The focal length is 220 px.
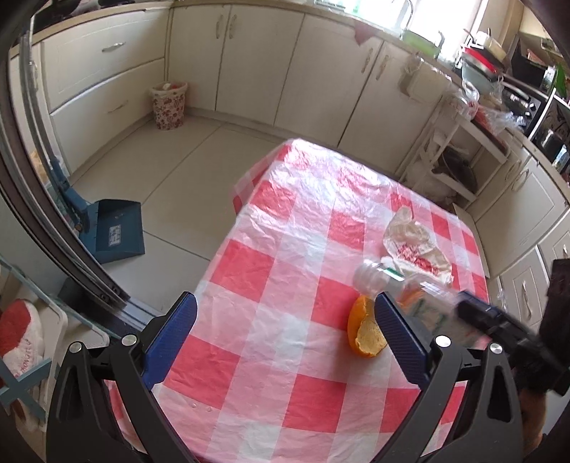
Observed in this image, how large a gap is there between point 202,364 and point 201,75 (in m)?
1.326

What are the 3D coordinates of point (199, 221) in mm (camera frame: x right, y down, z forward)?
(-311, -35, 761)

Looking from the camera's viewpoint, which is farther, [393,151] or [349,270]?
[393,151]

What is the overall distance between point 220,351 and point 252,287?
74mm

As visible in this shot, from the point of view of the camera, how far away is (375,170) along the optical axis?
115.8 centimetres

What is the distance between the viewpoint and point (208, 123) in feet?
3.805

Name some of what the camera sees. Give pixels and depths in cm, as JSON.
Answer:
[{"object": "floral-patterned bin", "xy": [168, 106], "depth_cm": 94.1}, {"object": "table", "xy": [271, 285], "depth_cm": 22.6}, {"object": "orange peel", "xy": [365, 331], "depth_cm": 19.3}]

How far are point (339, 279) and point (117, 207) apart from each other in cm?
83.3

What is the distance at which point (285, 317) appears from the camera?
208 mm

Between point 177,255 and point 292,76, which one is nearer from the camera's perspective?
point 177,255

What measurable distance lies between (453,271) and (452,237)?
97 mm

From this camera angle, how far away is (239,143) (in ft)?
3.601

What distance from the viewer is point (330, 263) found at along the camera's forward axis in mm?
260

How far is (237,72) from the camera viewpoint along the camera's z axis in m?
0.919

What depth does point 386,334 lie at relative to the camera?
0.091 m

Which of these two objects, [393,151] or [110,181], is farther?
[393,151]

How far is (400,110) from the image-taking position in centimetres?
85.5

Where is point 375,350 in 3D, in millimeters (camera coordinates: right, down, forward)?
(91, 120, 186)
